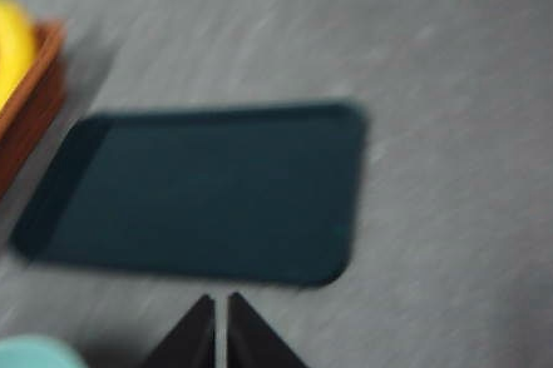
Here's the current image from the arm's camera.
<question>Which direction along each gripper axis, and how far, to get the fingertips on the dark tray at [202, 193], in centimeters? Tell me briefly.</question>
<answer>It's 1.2 centimeters left, 9.2 centimeters down and 28.4 centimeters forward.</answer>
